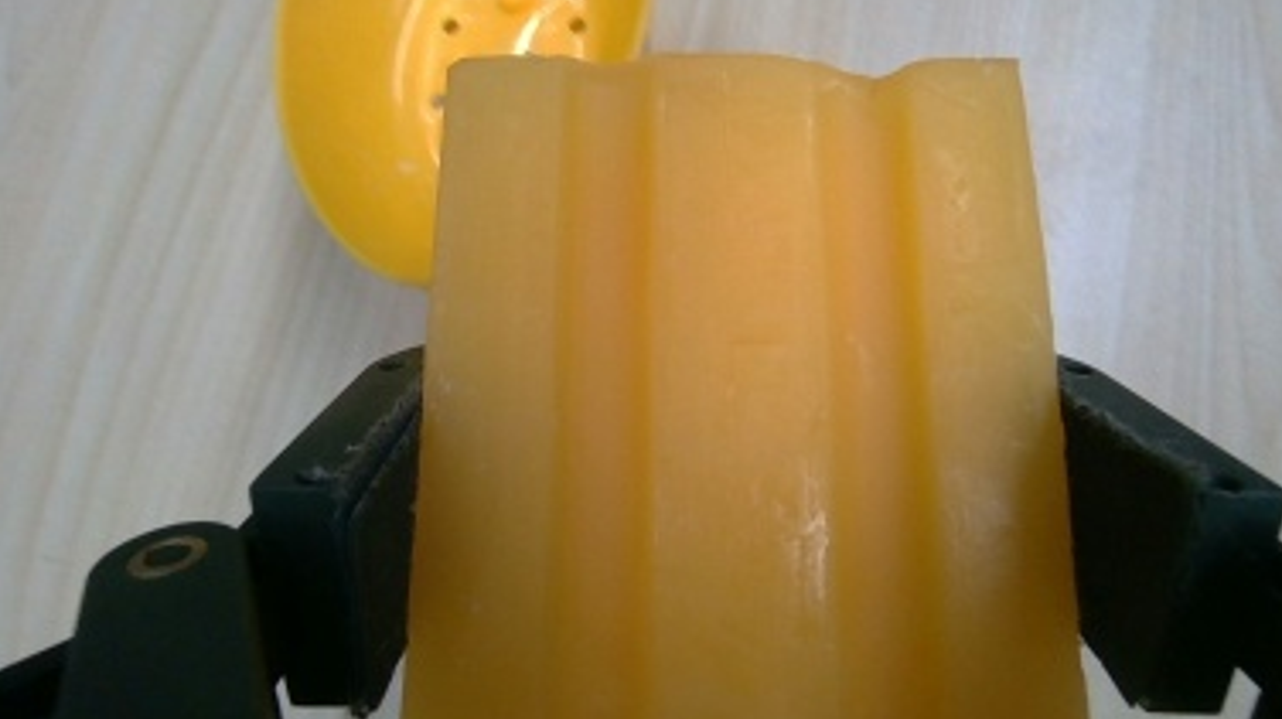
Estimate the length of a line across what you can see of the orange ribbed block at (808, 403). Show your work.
Physical size ≈ 6.4 cm
Edge pixels: (427, 403), (1055, 403)
Apparent size = 1055 - 427 = 628 px
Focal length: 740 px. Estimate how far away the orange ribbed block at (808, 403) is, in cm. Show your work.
Depth = focal length · physical size / apparent size = 740 · 6.4 / 628 = 7.5 cm
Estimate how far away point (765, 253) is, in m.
0.075
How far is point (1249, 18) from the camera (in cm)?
19.9
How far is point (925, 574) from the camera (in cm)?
7.2
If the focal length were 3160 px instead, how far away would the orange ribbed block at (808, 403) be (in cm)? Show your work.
Depth = focal length · physical size / apparent size = 3160 · 6.4 / 628 = 32.2 cm
